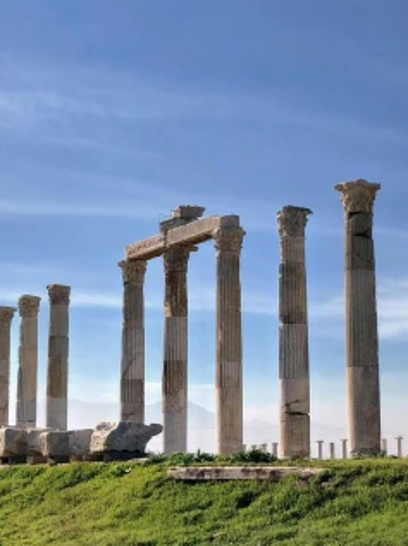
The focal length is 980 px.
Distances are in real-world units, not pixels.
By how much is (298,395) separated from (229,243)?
6.11 meters

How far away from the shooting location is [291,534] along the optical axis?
1647 cm

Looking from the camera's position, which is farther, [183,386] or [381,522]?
[183,386]

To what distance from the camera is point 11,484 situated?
25479mm

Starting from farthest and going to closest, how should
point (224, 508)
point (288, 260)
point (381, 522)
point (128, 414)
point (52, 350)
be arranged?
point (52, 350), point (128, 414), point (288, 260), point (224, 508), point (381, 522)

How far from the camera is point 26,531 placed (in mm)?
20540

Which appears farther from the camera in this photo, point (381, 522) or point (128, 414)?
point (128, 414)

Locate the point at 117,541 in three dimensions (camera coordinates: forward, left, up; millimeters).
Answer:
(17927, 1585, -4957)

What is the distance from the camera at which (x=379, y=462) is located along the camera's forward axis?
1949 centimetres

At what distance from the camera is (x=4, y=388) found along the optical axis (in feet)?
165

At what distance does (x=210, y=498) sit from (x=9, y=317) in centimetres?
3306

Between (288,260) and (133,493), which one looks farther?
(288,260)

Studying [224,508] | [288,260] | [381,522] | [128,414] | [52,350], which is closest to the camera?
[381,522]

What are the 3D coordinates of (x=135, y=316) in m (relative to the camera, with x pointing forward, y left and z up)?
(39.09, 2.74, -1.75)

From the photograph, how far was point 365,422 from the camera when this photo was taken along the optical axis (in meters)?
28.0

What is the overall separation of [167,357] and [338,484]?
18050mm

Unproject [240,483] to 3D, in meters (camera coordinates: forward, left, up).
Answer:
(20.17, -0.74, -4.35)

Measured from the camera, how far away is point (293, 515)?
1755cm

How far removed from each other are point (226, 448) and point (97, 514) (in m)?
11.7

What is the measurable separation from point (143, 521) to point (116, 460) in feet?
25.8

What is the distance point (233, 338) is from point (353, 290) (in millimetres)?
6293

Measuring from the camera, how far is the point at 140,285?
129ft

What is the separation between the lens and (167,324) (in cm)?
3616
